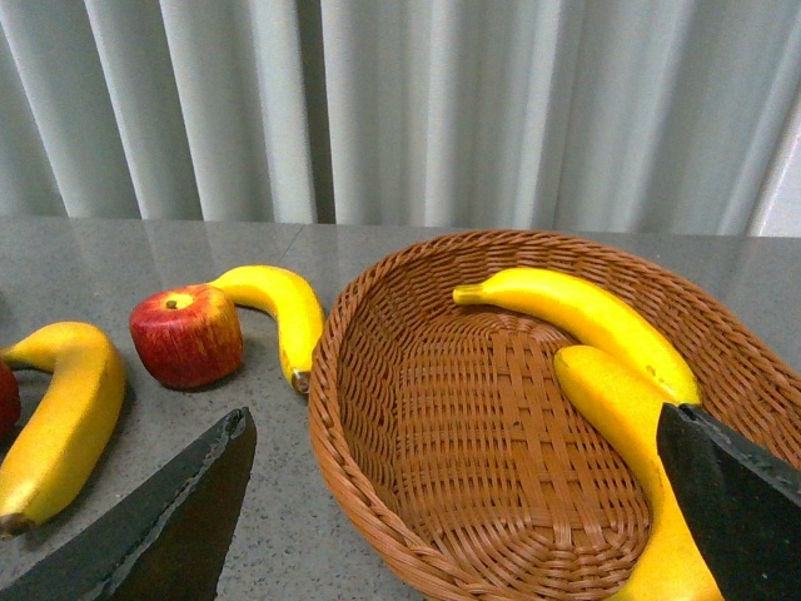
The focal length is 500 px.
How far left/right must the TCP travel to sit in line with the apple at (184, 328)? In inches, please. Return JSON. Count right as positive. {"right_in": -6.0}
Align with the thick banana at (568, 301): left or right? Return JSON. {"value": "right"}
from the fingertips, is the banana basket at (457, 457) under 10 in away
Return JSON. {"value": true}
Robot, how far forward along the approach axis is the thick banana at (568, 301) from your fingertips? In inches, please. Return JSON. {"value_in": 9.9}
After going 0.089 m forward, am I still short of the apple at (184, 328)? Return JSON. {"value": true}
